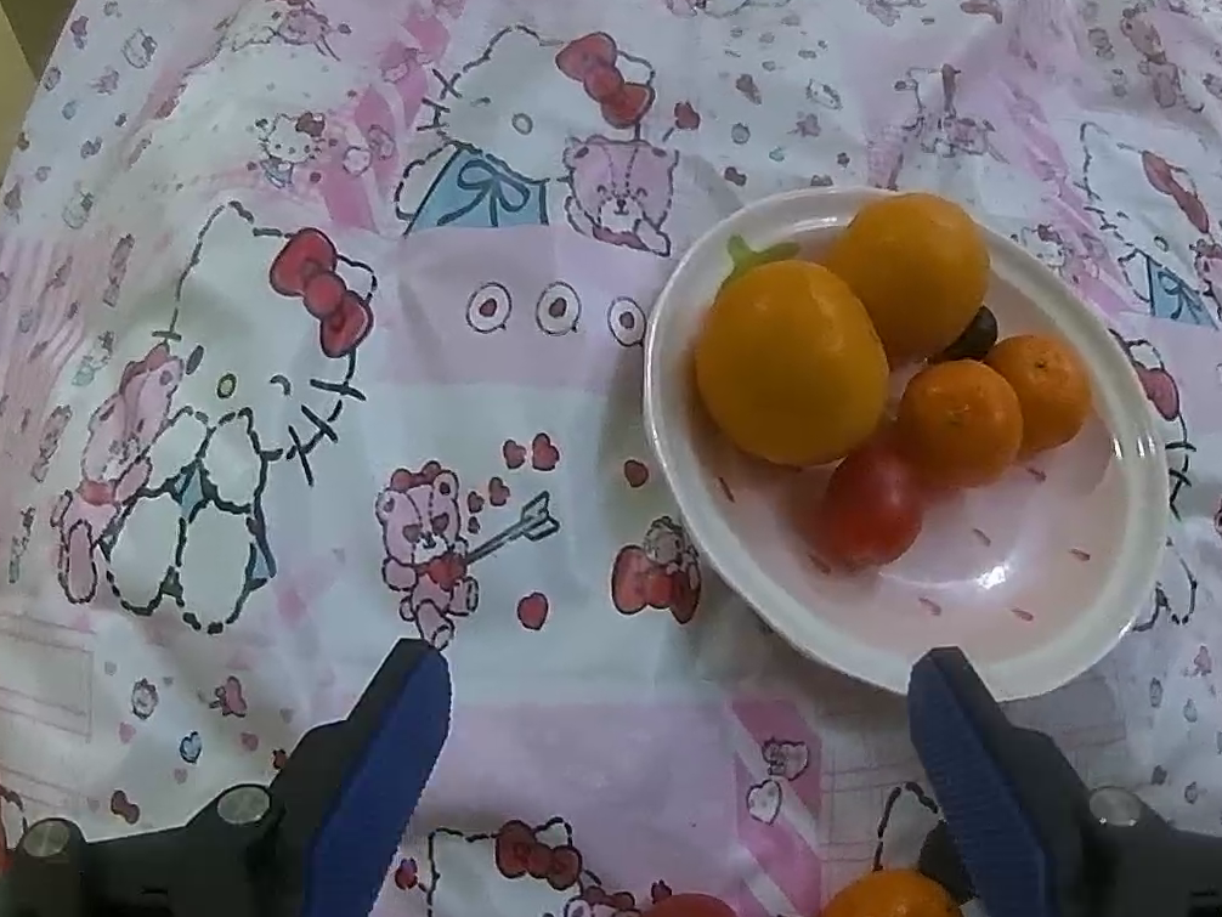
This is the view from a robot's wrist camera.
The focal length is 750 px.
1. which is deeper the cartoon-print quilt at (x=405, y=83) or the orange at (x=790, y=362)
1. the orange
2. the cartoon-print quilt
2
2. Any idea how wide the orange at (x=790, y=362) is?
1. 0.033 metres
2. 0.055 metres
2
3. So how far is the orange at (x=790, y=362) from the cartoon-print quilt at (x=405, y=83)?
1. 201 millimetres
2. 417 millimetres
1
